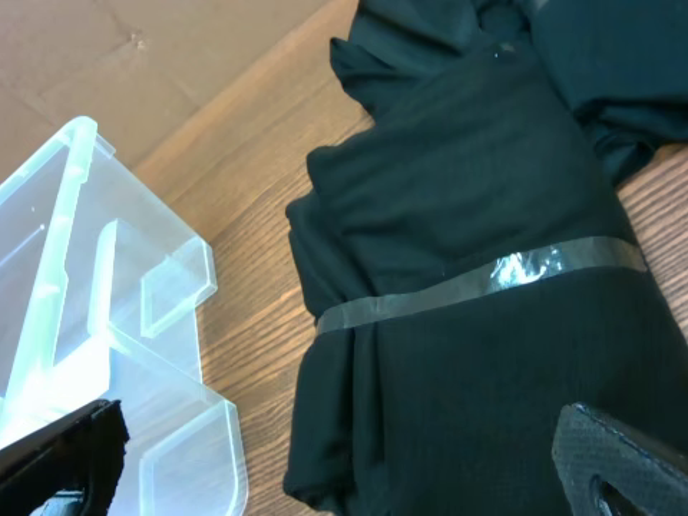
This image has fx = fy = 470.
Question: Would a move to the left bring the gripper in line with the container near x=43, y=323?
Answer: yes

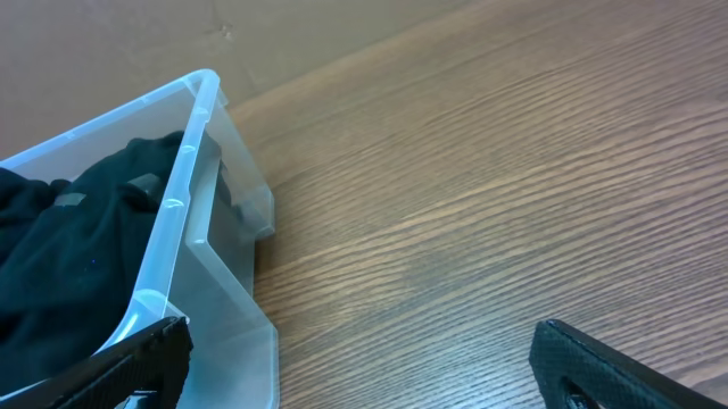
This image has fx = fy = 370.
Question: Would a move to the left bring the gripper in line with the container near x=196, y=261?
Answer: yes

